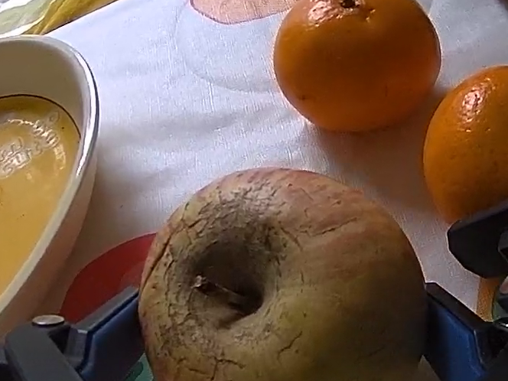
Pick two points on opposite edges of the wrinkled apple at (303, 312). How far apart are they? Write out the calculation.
Physical size ≈ 6.6 cm
Edges: (138, 302), (424, 320)
Apparent size = √((424 − 138)² + (320 − 302)²) = 287 px
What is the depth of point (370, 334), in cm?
11.5
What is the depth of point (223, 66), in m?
0.268
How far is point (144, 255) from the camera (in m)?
0.211
